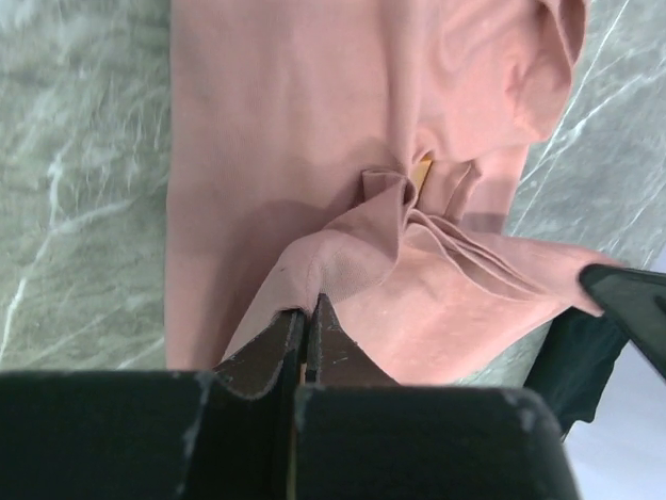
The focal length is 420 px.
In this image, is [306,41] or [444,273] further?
[444,273]

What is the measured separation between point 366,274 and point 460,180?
119 mm

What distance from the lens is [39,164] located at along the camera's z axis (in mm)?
141

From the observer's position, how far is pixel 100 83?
5.53 inches

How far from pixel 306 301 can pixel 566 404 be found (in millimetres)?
581

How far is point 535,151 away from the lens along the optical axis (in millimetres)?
302

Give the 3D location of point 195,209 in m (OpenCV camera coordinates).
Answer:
(-0.057, -0.017, 0.174)

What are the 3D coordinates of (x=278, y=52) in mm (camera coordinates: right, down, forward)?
(-21, -76, 161)

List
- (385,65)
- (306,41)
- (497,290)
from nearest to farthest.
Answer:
(306,41)
(385,65)
(497,290)

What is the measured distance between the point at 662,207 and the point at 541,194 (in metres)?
0.290

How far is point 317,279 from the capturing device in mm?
141

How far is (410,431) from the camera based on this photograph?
3.1cm

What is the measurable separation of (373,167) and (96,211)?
0.406ft

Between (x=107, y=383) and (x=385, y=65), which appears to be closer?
(x=107, y=383)

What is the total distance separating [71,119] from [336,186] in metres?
0.110

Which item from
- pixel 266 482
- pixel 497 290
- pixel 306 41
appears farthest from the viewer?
pixel 497 290

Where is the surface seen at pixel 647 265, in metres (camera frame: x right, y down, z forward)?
(0.435, 0.022, 0.575)

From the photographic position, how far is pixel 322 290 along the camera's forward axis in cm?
14.5

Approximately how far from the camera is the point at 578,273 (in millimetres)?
226

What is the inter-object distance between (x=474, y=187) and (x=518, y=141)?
3.9 cm

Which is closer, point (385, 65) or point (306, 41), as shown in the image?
point (306, 41)

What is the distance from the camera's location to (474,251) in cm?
21.8

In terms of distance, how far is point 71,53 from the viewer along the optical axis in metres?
0.133
